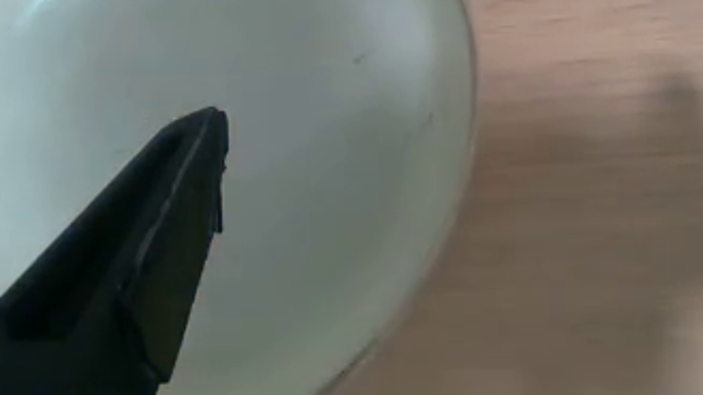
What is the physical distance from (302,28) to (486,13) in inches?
1.75

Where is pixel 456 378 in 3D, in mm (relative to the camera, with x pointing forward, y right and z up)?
(141, 21, -36)

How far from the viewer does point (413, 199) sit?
152mm

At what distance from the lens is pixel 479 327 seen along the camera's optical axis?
0.142 meters

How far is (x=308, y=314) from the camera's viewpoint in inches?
5.97

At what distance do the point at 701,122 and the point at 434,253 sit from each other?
0.208 ft

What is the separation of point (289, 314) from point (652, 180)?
82mm

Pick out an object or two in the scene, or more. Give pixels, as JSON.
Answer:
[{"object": "shallow dish", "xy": [148, 133]}]

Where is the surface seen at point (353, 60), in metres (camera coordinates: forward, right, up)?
(0.165, 0.001, 0.032)

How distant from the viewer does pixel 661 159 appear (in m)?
0.140

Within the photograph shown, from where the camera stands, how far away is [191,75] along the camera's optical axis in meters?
0.175

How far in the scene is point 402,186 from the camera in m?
0.153

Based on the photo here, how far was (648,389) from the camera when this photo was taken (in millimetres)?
130

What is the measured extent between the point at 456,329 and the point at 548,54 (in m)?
0.064

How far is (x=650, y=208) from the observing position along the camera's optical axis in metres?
0.139
